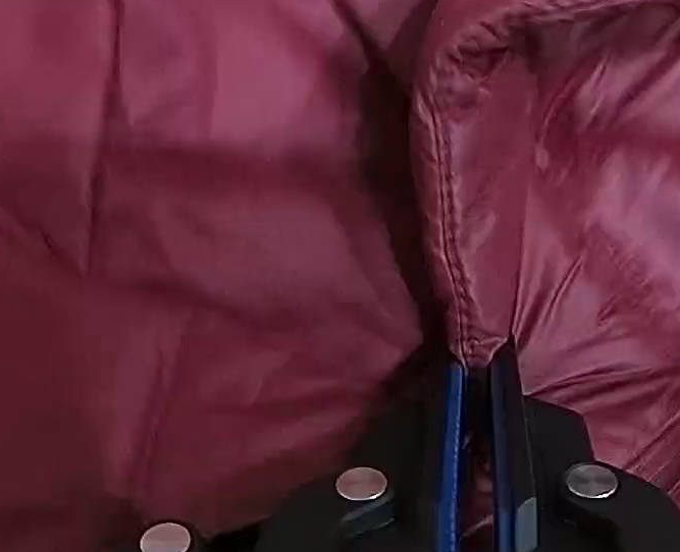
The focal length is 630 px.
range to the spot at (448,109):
112 mm
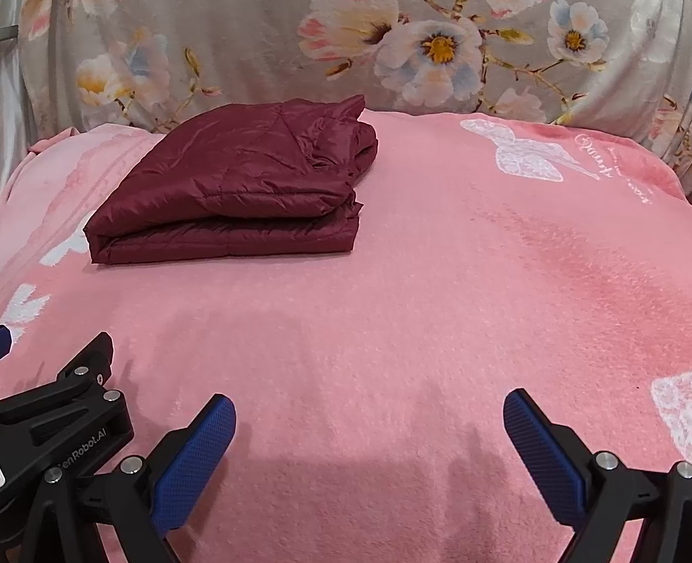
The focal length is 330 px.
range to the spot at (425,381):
164 mm
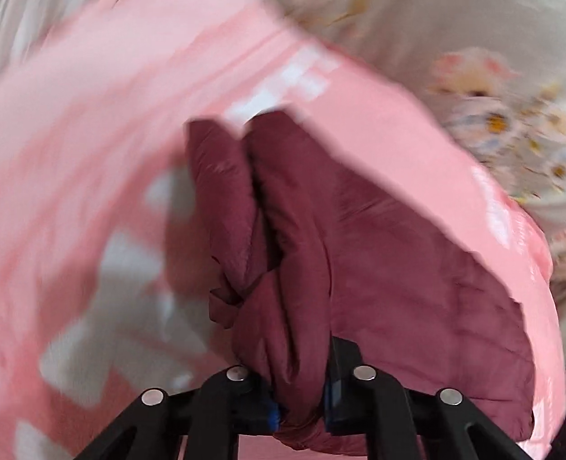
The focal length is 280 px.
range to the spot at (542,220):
669 mm
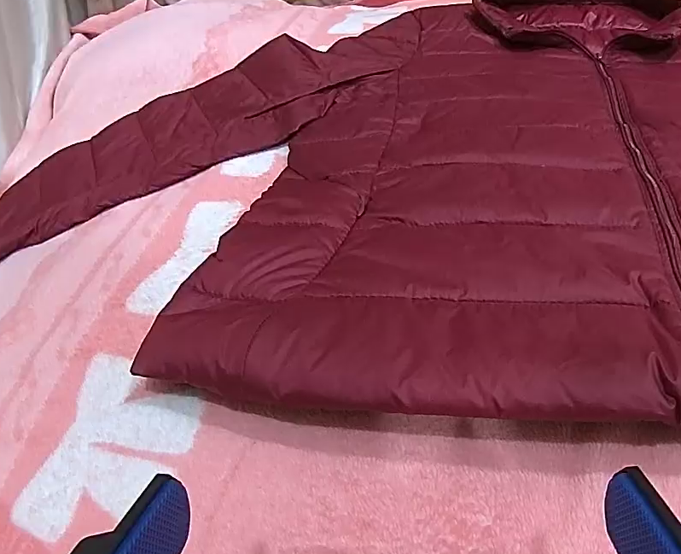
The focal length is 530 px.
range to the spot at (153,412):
249 mm
